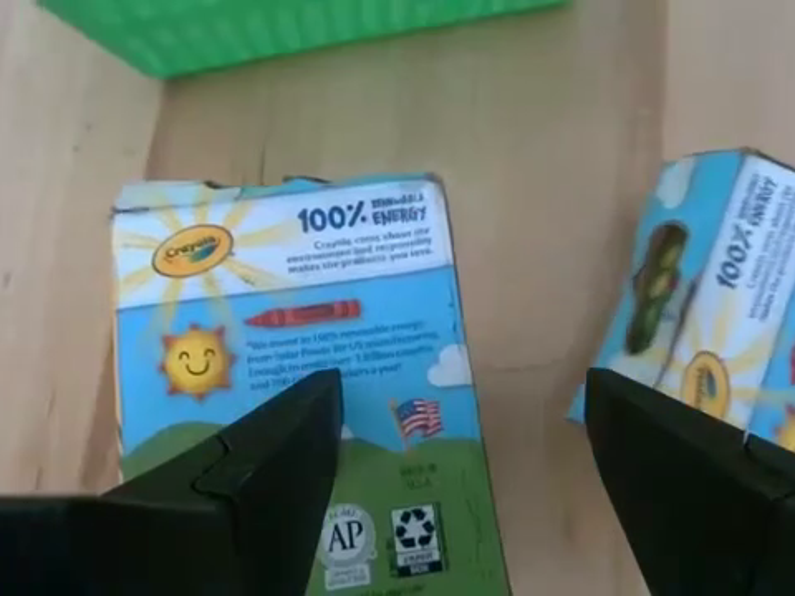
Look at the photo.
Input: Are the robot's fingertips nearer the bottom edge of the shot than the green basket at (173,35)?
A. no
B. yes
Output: B
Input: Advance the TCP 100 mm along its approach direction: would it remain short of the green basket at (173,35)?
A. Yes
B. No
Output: B
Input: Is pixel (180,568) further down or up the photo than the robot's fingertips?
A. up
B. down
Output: B
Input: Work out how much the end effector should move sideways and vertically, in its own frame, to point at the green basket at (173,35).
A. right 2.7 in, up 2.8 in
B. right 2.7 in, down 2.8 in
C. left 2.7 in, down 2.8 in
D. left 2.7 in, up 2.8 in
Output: D
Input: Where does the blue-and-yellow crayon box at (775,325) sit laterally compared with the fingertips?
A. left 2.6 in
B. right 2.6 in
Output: B
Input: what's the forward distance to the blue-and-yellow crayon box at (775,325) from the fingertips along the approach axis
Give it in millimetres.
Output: 8 mm.
